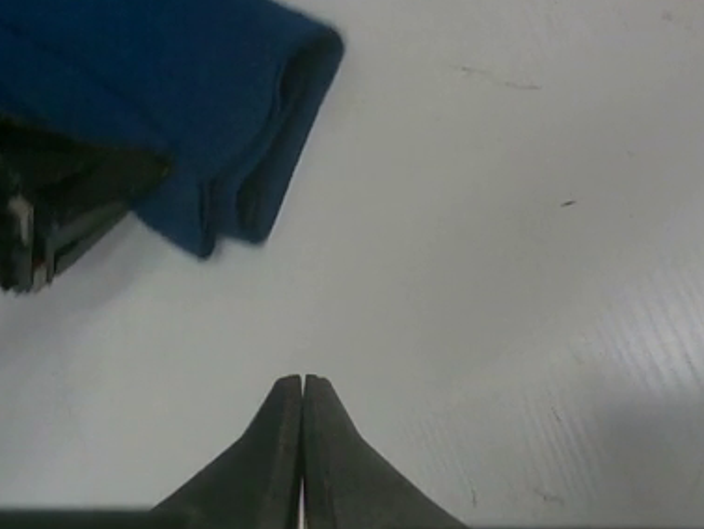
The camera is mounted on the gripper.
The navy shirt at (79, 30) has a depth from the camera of 16.9 inches.
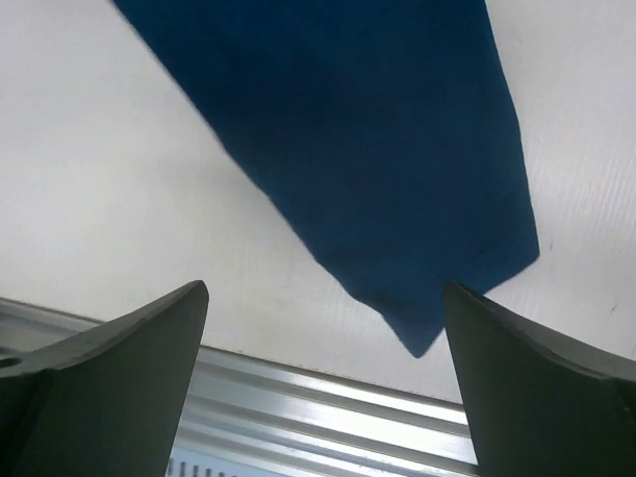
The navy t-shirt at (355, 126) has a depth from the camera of 9.8 inches.
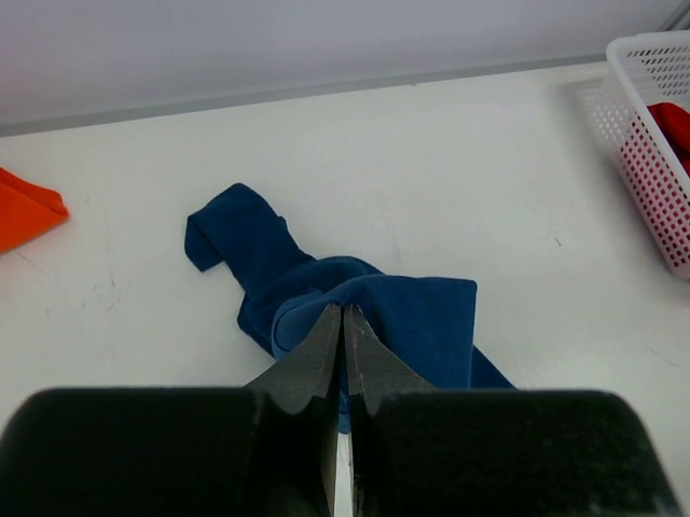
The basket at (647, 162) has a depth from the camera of 21.0 inches.
